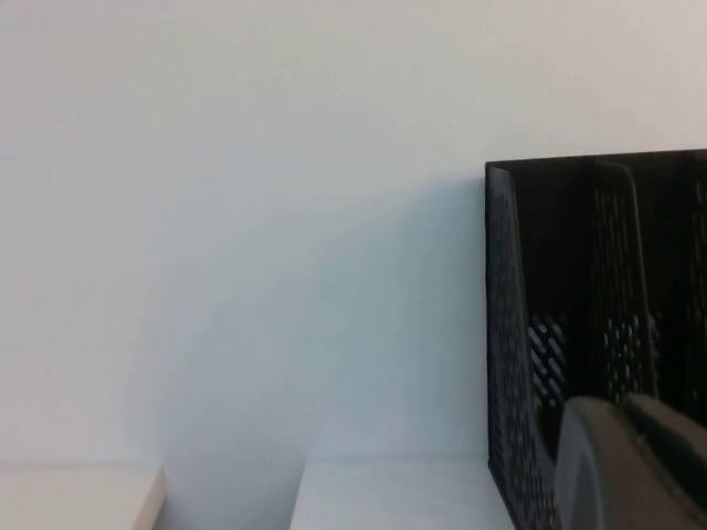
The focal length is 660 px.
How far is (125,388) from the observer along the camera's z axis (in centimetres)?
64.4

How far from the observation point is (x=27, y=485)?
63.6 centimetres

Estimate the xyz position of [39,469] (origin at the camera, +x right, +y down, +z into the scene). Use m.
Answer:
(-0.306, 0.194, 0.665)

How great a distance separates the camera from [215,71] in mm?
584

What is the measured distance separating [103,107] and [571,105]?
410 millimetres

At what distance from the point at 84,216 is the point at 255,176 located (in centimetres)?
16.1

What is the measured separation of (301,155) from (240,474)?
12.48 inches

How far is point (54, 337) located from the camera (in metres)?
0.64

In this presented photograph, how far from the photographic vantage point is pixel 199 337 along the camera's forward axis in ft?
2.08

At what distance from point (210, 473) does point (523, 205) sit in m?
0.39

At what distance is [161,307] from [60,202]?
130 millimetres

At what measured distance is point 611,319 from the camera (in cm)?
53.3

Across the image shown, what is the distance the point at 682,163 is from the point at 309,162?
323mm

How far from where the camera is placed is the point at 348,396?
0.64m

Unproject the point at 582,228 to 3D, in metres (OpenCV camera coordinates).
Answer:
(0.203, -0.040, 0.584)

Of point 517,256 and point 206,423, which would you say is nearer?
point 517,256

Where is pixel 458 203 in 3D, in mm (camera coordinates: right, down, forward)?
(99, -64, 602)

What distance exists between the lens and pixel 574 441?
0.332 feet

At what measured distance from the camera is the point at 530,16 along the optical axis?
0.57m
